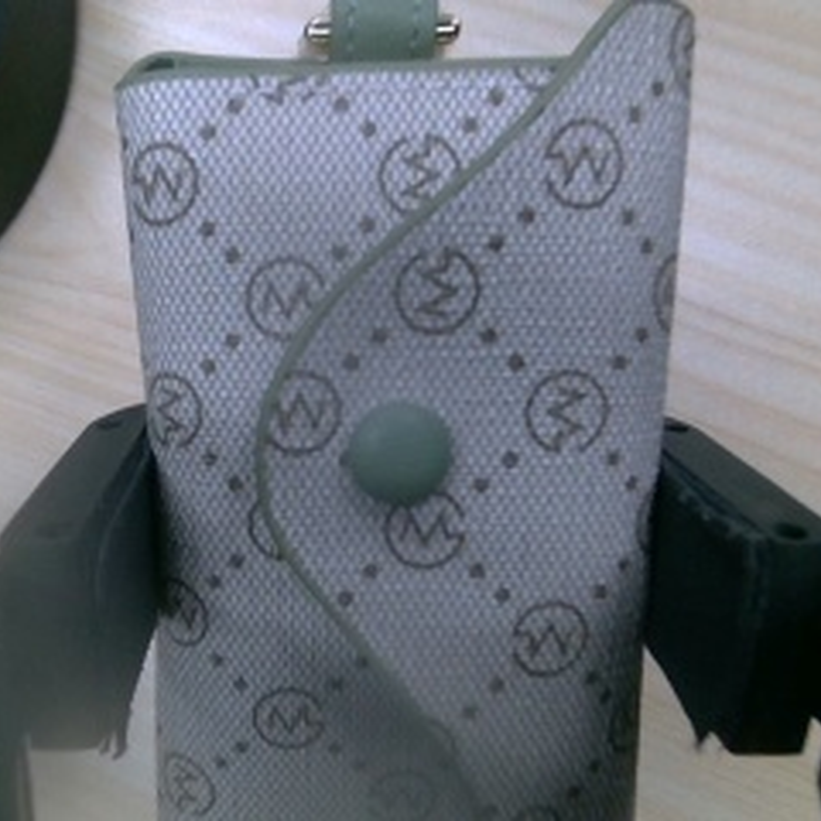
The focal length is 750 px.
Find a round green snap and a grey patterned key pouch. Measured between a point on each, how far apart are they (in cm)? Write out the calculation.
Round green snap: pixel (401, 442), depth ~ 7.4 cm
Grey patterned key pouch: pixel (405, 213), depth ~ 7.1 cm
Offset across the image ~ 2.2 cm
Depth offset = 7.4 - 7.1 = 0.3 cm
Straight-line distance = sqrt(offset across the image**2 + depth offset**2) = sqrt(2.2**2 + 0.3**2) = 2.2 cm
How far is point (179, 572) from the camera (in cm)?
8.4
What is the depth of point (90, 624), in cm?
6.9
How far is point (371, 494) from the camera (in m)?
0.076
